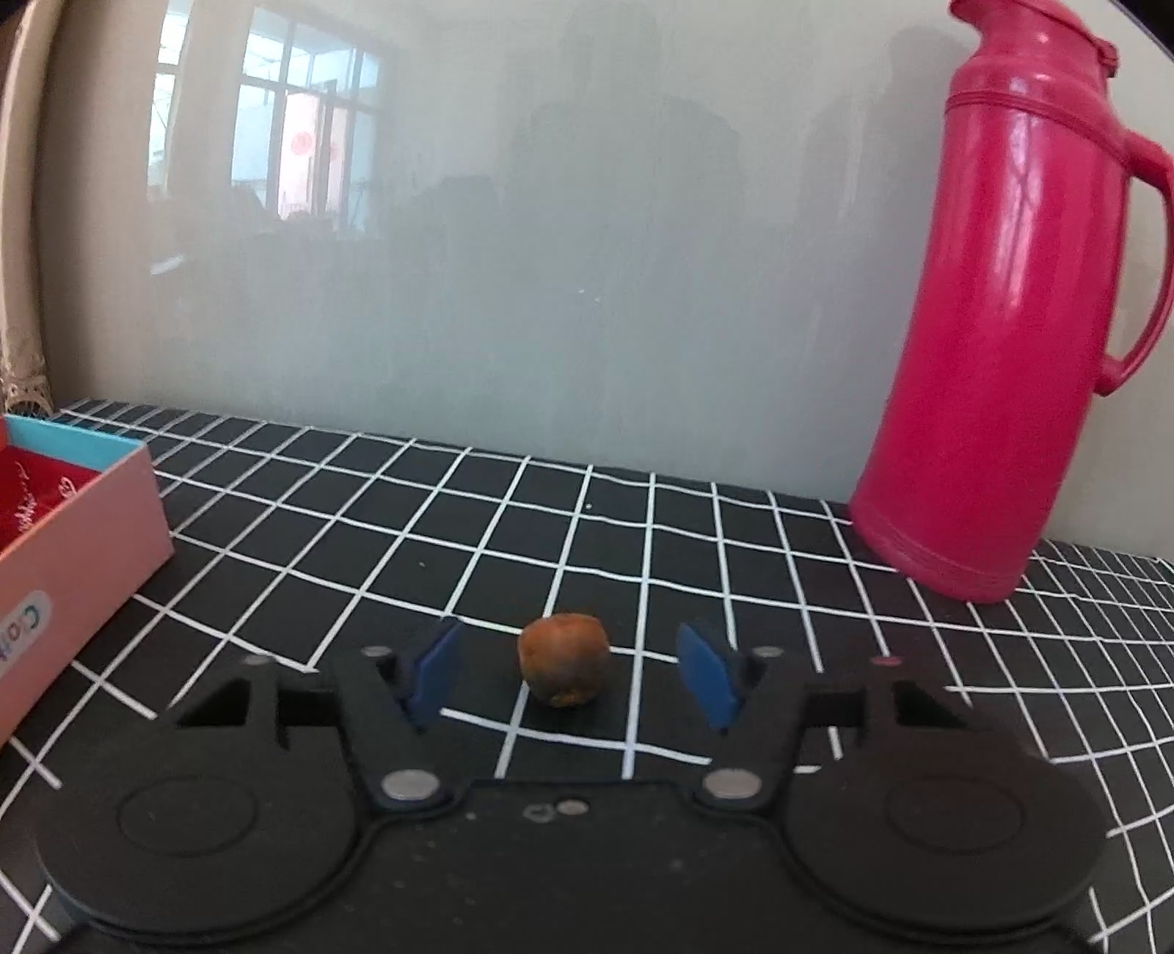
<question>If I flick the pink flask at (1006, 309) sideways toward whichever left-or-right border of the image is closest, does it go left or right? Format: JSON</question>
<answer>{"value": "right"}</answer>
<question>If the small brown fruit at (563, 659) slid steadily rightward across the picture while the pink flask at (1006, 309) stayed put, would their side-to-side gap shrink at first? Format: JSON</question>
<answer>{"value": "yes"}</answer>
